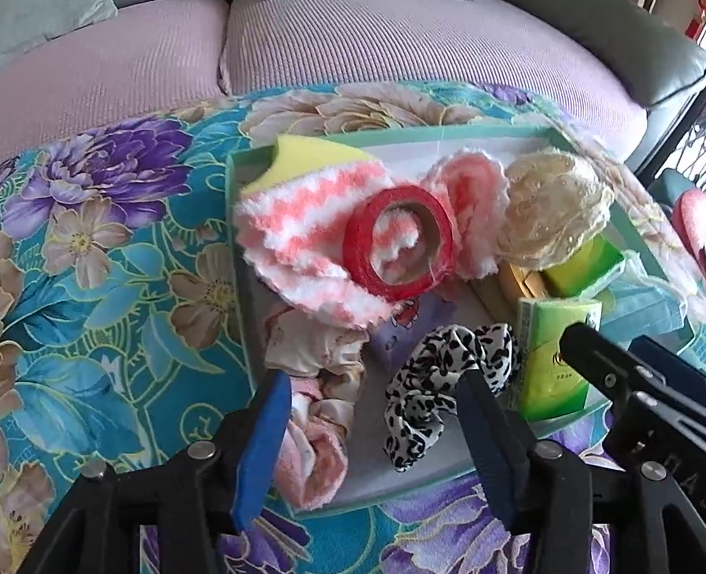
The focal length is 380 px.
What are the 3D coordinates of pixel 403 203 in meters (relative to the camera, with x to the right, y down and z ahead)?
(0.024, -0.040, 0.178)

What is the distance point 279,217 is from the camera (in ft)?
0.54

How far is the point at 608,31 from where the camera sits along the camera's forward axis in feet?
1.78

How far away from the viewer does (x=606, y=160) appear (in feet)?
1.07

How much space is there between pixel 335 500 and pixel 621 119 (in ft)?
2.52

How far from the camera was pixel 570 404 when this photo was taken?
0.17 meters

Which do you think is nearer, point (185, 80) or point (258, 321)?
point (258, 321)

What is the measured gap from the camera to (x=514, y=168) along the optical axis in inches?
8.09

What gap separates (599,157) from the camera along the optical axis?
326 mm

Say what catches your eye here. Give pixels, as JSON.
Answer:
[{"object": "leopard scrunchie", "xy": [447, 388]}]

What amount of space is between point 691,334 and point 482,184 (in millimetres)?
198

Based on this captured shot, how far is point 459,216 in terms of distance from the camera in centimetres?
20.3

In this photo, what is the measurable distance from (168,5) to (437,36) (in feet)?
1.75

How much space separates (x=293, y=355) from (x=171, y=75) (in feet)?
1.36

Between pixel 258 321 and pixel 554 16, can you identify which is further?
pixel 554 16

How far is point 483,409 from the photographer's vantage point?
0.309ft

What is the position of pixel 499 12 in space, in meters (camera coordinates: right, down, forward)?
(0.294, -0.564, 0.578)

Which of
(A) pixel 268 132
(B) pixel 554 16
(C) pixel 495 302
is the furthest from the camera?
(B) pixel 554 16
